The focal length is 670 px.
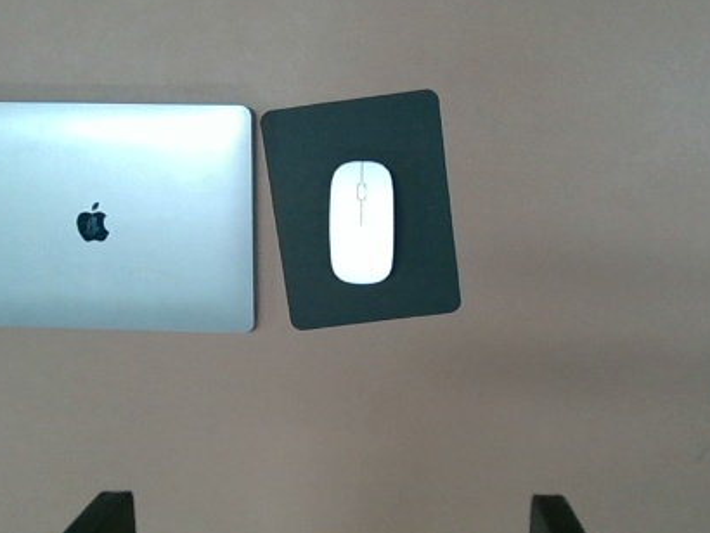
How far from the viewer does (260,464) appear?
67.7 centimetres

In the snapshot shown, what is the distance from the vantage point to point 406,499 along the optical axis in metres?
0.676

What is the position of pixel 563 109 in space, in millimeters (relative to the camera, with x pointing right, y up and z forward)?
(191, 143, 609)

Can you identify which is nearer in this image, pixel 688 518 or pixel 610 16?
pixel 610 16

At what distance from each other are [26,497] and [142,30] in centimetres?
48.2

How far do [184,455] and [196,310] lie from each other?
155 millimetres

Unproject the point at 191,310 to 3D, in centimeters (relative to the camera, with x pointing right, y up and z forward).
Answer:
(-15.5, -4.2, 64.4)

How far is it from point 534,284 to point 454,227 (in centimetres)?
9.4

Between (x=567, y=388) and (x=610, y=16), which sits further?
(x=567, y=388)

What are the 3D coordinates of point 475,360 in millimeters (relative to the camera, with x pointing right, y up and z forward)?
(117, -92, 650)

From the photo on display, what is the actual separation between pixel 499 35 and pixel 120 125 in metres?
0.354

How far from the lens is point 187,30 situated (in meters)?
0.614

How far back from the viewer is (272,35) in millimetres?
611

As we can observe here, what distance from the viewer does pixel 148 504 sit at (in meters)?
0.689

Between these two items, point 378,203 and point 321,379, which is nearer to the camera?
point 378,203

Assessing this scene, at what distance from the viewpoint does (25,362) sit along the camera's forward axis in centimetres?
67.1

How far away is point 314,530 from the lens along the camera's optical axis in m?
0.686

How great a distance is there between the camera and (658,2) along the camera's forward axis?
0.590m

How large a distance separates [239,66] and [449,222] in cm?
24.0

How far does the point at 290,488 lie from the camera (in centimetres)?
68.0

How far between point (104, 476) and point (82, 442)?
1.67 inches
